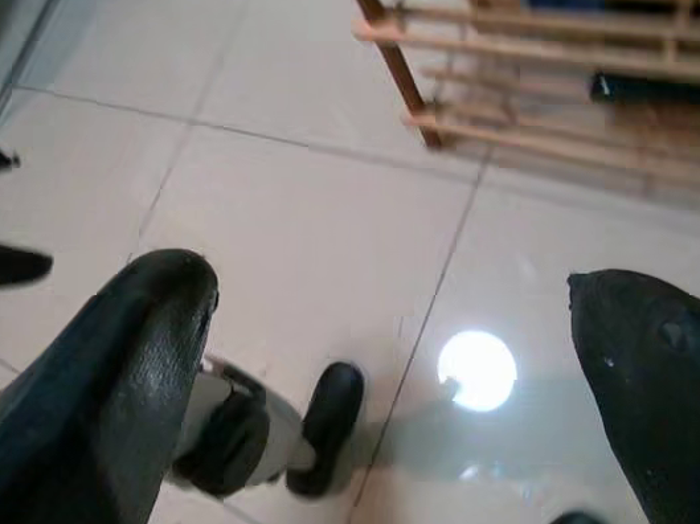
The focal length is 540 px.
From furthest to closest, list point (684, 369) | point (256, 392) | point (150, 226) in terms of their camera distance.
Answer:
point (150, 226) > point (256, 392) > point (684, 369)

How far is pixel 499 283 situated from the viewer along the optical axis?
2.346 ft

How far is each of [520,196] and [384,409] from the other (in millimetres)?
347

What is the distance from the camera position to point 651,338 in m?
0.075

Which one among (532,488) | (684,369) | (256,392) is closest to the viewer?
(684,369)

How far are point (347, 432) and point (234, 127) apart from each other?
0.586 metres

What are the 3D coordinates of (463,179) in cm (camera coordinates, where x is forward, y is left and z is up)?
(77.8, -16.6, 12.0)

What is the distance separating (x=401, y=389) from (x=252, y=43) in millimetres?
727

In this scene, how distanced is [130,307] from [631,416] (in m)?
0.075

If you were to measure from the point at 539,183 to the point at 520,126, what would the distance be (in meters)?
0.087

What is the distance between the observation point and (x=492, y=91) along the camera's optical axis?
0.771m

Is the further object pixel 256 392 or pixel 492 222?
pixel 492 222

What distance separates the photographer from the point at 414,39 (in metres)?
0.595

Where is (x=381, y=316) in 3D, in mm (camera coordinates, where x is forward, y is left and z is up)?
(768, -46, -79)

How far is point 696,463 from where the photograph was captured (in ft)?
0.222

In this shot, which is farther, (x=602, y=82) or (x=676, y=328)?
(x=602, y=82)

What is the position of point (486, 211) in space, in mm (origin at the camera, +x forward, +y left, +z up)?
(752, -192, 72)

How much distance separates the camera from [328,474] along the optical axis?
2.353ft

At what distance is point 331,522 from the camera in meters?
0.702

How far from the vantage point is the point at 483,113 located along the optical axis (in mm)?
747

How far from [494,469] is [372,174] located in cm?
46.1

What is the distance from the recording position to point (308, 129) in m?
0.922
